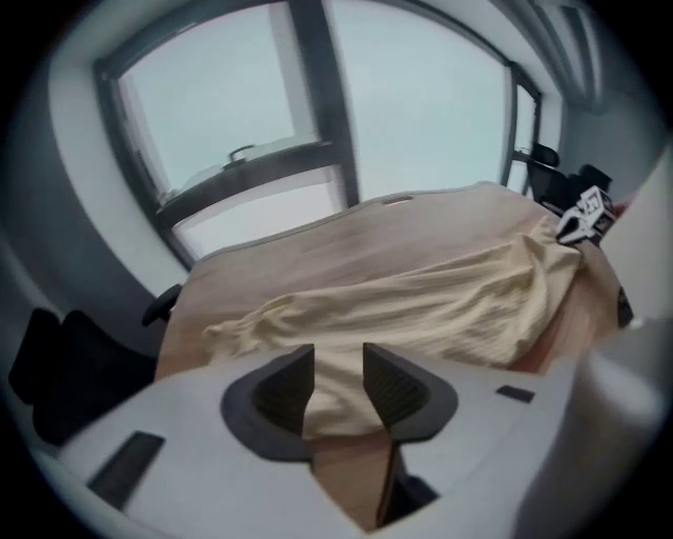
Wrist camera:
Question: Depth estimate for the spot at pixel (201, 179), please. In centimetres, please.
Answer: 51.5 cm

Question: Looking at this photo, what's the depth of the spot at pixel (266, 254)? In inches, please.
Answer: 14.2 in

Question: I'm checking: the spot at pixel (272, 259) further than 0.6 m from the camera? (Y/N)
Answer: N

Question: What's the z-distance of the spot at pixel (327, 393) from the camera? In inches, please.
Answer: 5.8 in

